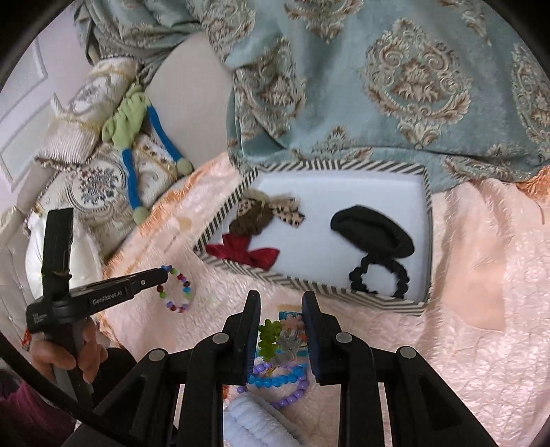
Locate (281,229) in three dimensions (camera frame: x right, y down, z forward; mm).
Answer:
(6, -23, 330)

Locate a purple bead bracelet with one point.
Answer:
(292, 399)

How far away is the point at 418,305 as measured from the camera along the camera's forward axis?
157 millimetres

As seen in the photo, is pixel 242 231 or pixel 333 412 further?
pixel 242 231

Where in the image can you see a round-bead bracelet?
(177,289)

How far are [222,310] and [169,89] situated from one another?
800 mm

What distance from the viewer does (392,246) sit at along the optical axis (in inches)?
8.15

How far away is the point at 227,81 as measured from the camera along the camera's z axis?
0.454m

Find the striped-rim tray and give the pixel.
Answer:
(309, 287)

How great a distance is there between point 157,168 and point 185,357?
2.824 ft

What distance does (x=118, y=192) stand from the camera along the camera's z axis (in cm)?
60.7

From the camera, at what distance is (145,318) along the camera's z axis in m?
0.302

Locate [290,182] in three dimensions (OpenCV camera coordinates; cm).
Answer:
(2.7, -12.1, 40.4)

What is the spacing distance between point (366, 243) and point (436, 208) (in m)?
0.142

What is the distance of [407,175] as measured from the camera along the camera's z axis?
0.930 feet

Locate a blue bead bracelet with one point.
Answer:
(278,380)

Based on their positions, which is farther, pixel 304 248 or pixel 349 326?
pixel 304 248

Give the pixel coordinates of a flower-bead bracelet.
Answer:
(282, 339)

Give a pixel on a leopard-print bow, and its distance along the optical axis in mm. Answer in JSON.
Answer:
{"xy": [275, 210], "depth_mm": 344}

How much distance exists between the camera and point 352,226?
24.9 cm

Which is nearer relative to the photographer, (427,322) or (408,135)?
(427,322)

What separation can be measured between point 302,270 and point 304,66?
1.253ft

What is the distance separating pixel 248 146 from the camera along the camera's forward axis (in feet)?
1.583
